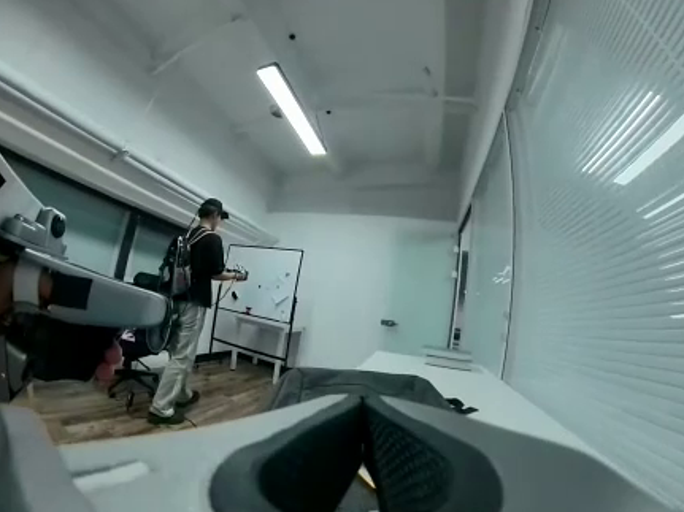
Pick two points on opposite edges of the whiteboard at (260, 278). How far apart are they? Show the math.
Real size ≈ 88.2 cm
Endpoints: (254, 314), (266, 247)
Size in pixels = sqrt((266 - 254)^2 + (314 - 247)^2) = 68 px
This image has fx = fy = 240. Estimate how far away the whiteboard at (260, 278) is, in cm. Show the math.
Distance from the camera = focal length * real size / size in pixels = 240 * 88.2 / 68 = 311.3 cm
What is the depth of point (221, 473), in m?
0.041
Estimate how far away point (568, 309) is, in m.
0.556
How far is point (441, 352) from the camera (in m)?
1.147
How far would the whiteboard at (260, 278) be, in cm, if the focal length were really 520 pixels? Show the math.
Distance from the camera = focal length * real size / size in pixels = 520 * 88.2 / 68 = 674.5 cm
